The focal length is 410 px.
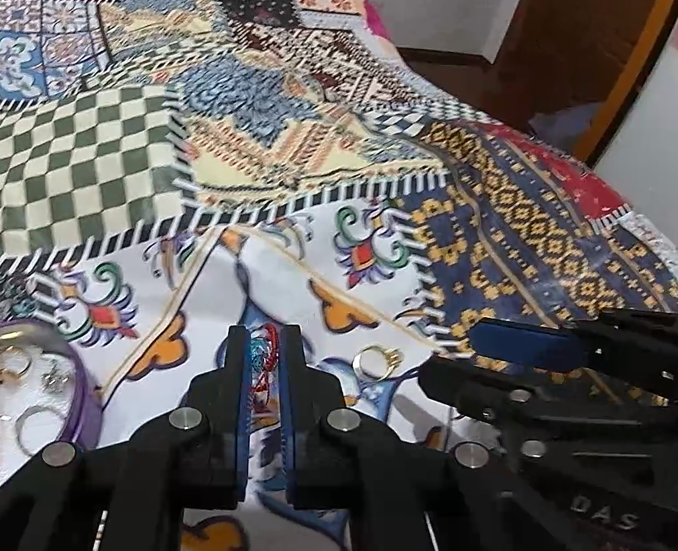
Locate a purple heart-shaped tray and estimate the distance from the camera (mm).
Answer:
(88, 401), 126 mm

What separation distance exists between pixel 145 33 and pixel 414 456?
0.505 m

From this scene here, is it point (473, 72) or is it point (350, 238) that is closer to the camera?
point (350, 238)

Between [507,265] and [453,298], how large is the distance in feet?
0.160

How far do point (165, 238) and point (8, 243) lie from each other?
0.288 feet

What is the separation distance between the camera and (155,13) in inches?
16.42

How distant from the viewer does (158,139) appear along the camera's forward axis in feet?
0.629

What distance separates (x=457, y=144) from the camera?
30.4 cm

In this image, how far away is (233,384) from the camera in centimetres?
9.1

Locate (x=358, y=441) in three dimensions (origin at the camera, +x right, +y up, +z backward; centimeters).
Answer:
(0.5, -3.2, -7.6)

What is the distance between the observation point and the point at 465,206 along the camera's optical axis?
0.853 feet

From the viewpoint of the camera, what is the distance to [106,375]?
0.152 metres

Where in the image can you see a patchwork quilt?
[78,179]

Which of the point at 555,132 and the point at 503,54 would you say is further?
the point at 503,54

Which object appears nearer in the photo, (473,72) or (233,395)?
(233,395)

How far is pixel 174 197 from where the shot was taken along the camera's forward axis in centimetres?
18.7

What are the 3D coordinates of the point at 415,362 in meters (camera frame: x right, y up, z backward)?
(0.040, -0.045, -0.207)

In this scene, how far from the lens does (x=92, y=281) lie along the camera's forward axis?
17.4 centimetres

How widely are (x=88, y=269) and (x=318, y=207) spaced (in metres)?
0.121
